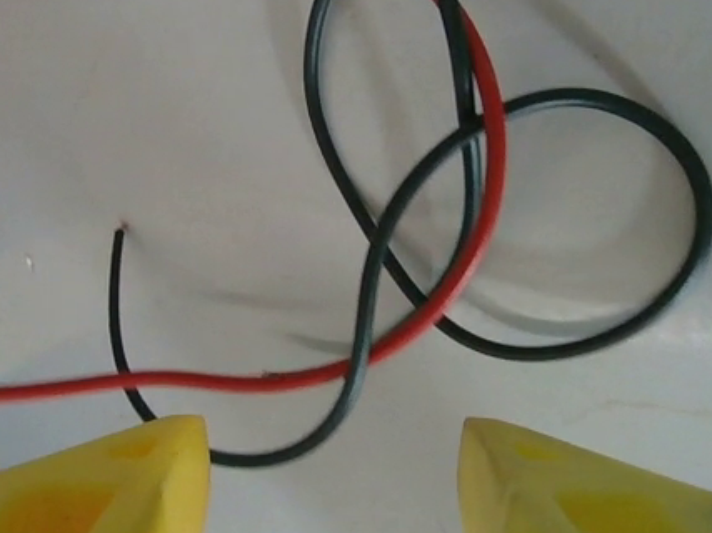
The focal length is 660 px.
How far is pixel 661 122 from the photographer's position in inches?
4.27

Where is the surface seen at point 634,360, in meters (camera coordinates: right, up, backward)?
(0.053, -0.018, -0.129)

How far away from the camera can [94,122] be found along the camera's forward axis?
192 millimetres

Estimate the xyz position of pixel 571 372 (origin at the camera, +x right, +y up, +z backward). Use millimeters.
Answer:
(44, -21, -138)

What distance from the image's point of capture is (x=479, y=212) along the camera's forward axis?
0.392ft

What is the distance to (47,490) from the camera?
0.237 feet

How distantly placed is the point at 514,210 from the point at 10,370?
0.248 meters

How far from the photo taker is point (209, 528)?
24.0cm

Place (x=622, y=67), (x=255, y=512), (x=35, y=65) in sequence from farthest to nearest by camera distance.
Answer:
(x=255, y=512) → (x=35, y=65) → (x=622, y=67)

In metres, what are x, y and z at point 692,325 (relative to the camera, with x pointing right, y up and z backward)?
(0.060, -0.010, -0.121)

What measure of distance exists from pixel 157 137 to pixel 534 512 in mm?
146

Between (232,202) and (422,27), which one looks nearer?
(422,27)

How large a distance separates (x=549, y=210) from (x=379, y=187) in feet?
0.124

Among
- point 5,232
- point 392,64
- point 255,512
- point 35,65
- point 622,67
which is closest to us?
point 622,67

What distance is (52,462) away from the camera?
0.076m

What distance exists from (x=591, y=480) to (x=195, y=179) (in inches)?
5.20

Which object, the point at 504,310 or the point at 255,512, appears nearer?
the point at 504,310

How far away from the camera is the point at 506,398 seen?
149mm

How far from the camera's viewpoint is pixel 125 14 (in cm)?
16.8

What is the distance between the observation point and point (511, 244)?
0.439 ft

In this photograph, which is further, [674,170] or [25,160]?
[25,160]

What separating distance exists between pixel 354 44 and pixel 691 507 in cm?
10.3

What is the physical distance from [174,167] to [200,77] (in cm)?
2.9
